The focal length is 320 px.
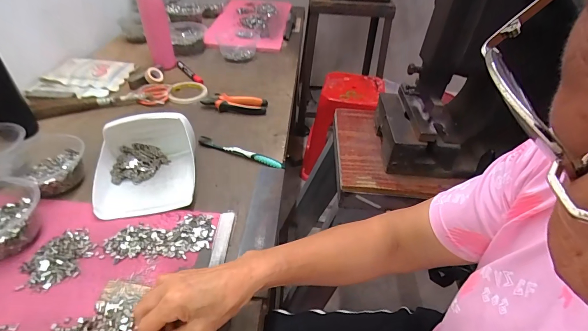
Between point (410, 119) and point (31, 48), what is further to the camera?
point (31, 48)

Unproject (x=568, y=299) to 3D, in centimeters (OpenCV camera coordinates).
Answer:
(17.6, 8.6, 20.3)

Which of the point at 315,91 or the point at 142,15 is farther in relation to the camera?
the point at 315,91

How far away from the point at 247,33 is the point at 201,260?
887mm

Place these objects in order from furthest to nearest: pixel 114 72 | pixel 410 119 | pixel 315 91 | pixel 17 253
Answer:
pixel 315 91, pixel 114 72, pixel 410 119, pixel 17 253

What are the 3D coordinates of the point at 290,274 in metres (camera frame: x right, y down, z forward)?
(-0.004, 0.124, 0.358)

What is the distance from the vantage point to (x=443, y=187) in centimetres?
63.6

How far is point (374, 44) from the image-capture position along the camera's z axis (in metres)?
1.812

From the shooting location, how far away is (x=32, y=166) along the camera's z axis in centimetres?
53.6

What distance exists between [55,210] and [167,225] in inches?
6.97

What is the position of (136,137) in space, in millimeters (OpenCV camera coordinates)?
(-288, -51, 578)

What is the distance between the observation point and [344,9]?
1.478 meters

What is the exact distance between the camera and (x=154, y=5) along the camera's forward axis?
0.801 m

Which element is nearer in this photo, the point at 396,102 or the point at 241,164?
the point at 241,164

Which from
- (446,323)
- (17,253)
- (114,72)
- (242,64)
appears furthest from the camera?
(242,64)

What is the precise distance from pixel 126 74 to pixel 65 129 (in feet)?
0.838

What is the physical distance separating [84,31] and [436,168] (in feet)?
3.508

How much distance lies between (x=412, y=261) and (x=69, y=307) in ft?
1.375

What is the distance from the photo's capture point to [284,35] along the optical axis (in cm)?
111.3

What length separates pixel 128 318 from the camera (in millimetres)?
364

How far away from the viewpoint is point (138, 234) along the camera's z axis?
448mm

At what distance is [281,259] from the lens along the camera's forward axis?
14.17 inches

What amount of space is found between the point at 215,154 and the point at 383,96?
410mm
